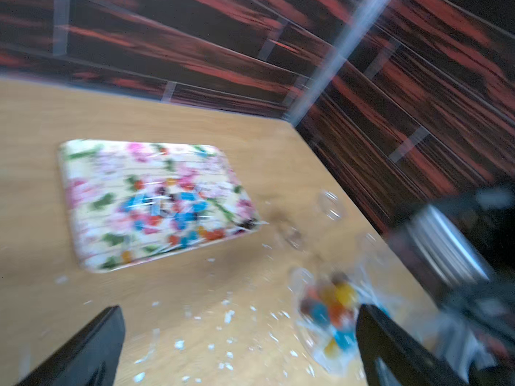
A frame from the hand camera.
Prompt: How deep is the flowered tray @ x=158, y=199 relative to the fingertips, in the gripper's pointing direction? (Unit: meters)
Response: 0.275 m.

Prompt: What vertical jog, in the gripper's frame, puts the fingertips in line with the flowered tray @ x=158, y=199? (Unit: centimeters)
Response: Down 11.5 cm.

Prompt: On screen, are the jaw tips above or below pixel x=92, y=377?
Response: Above.

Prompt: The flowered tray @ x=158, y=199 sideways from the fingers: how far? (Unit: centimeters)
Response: Left 12.4 cm.

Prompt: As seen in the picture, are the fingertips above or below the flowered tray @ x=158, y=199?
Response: Below.

